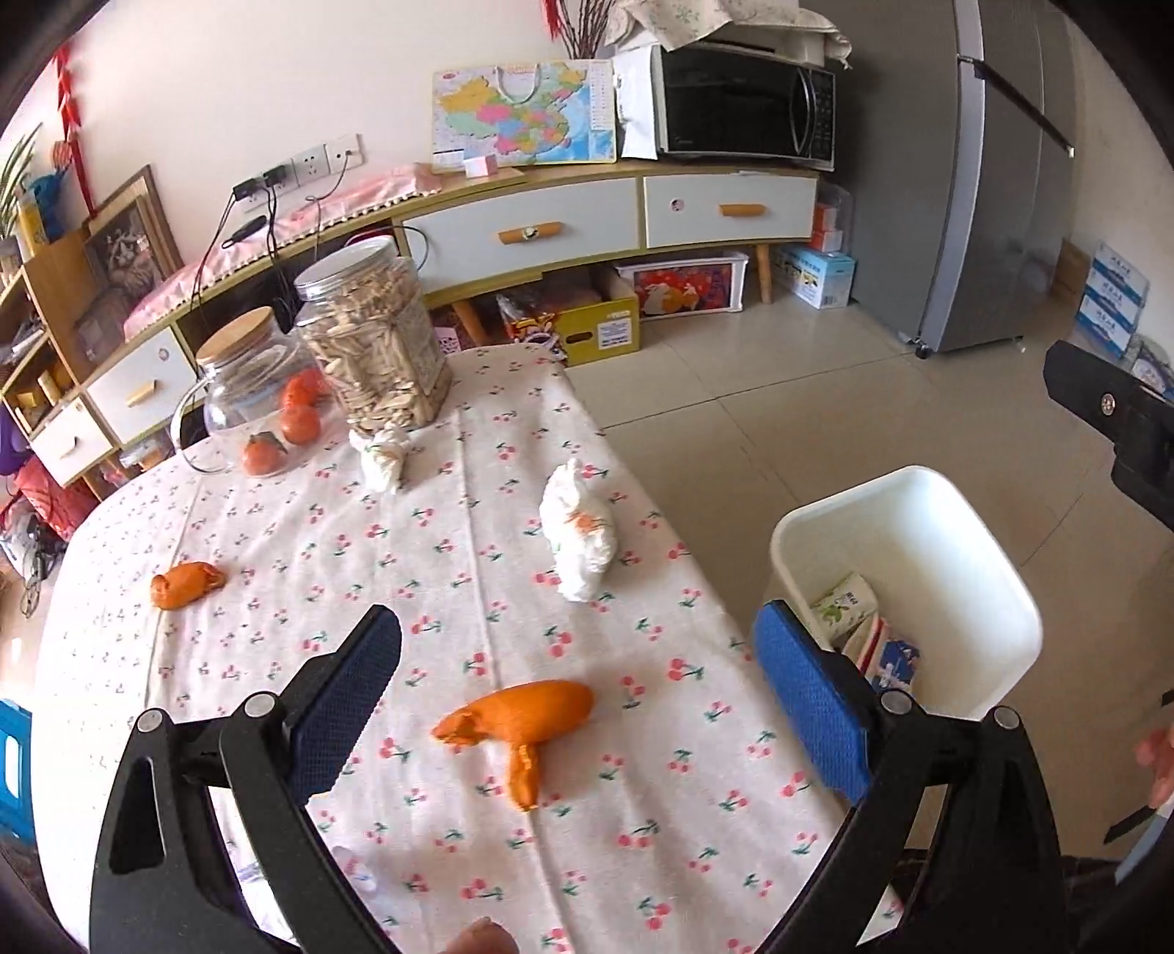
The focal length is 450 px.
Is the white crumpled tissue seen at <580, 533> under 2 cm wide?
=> nope
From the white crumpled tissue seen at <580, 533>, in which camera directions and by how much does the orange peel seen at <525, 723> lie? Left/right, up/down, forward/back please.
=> left 2.5 cm, then down 8.0 cm, then back 6.8 cm
